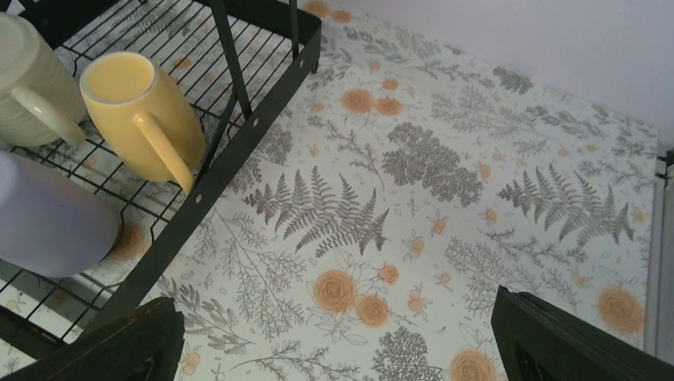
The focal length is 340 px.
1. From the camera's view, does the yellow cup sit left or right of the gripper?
left
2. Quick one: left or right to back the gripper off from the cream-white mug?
right
